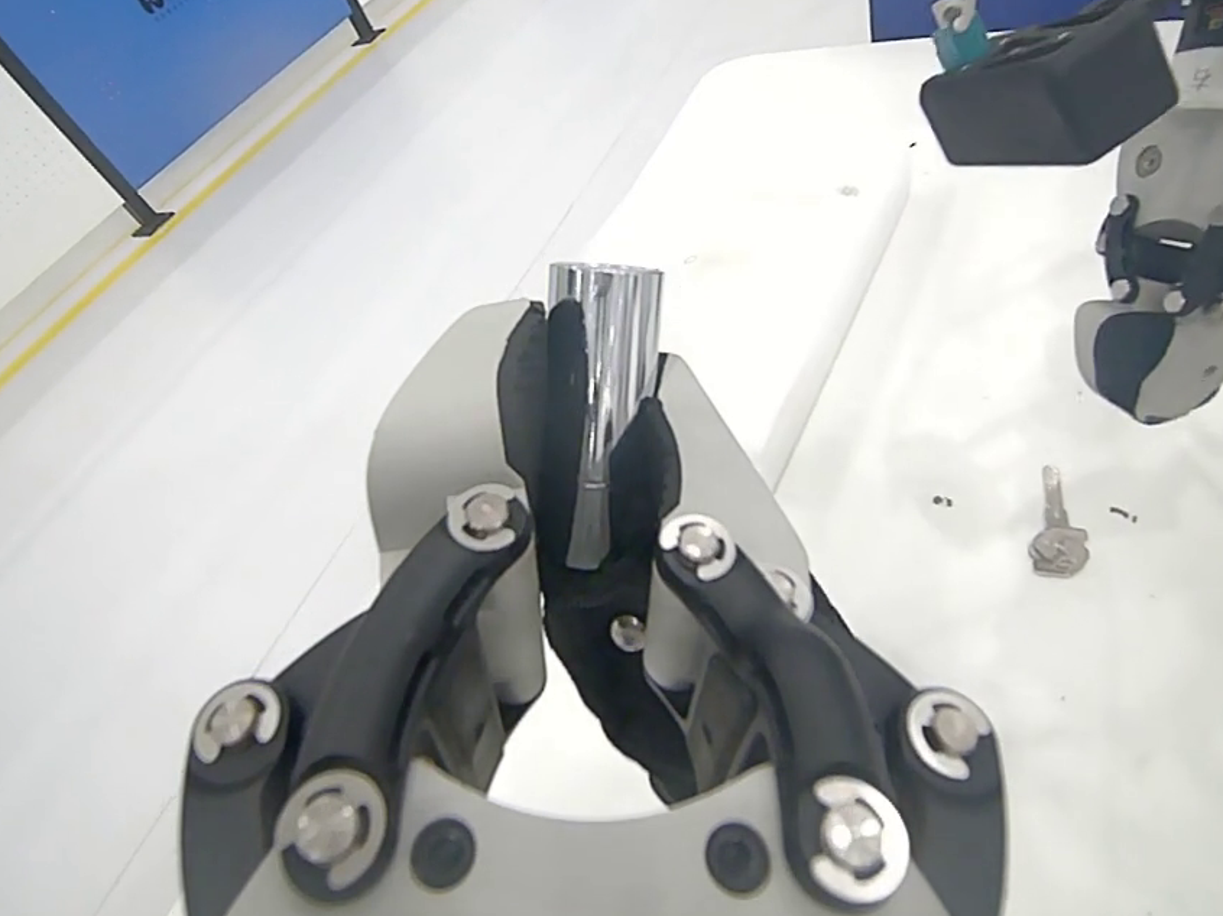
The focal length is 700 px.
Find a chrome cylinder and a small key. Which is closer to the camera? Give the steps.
Chrome cylinder: at (618, 301), depth ≈ 11.5 cm
Small key: at (1061, 549), depth ≈ 32.6 cm
Compare the depths: 11.5 < 32.6
Closer: chrome cylinder
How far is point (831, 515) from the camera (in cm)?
37.8
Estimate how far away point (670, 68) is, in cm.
215.3
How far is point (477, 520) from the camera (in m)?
0.088
